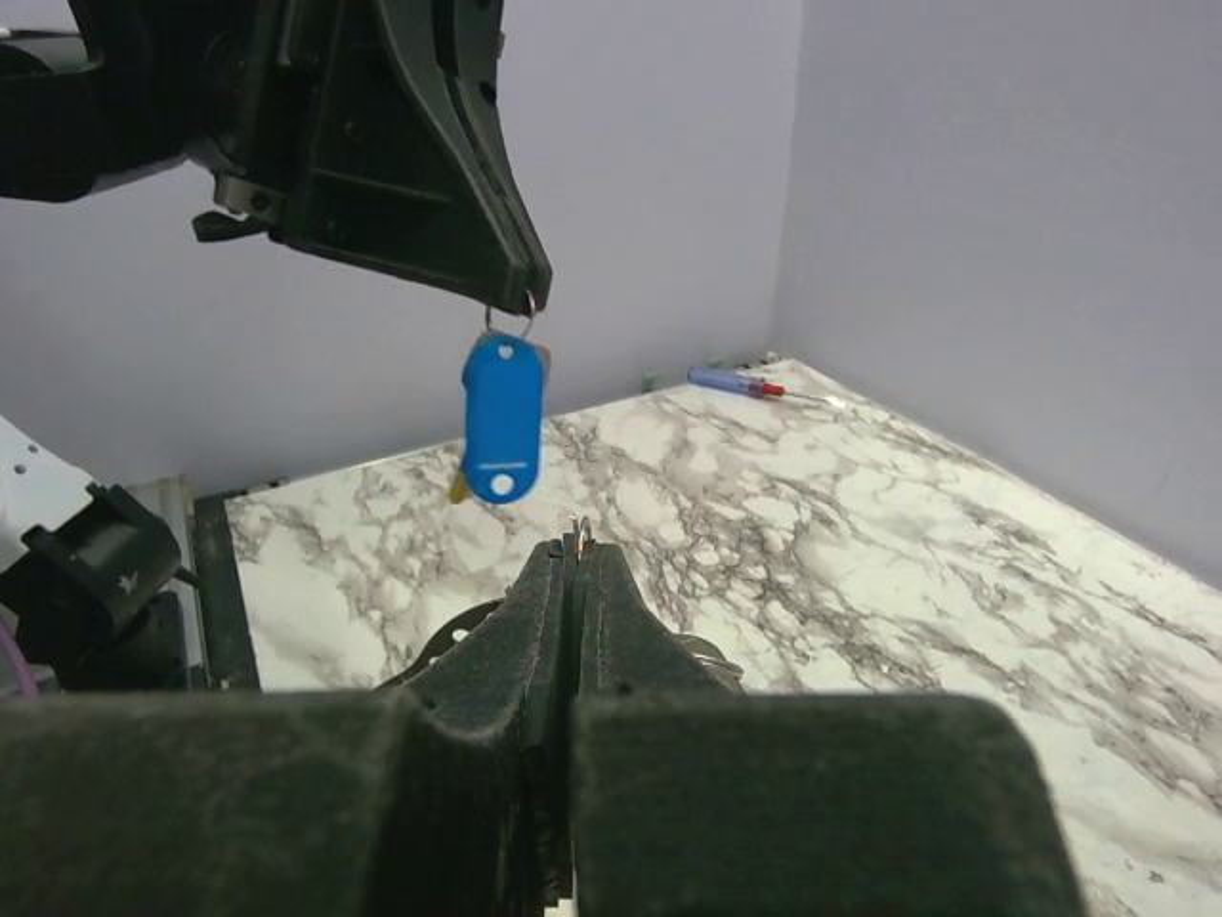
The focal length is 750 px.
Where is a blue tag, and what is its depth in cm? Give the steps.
Position in the image: (503, 373)
Opposite edges: (504, 335), (504, 503)
Size in the image = 503 - 335 = 168 px
Physical size ≈ 4.7 cm
Distance = focal length * physical size / size in the image = 750 * 4.7 / 168 = 21.0 cm
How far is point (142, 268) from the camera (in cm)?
64.7
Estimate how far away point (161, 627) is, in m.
0.519
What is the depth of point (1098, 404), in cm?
67.6
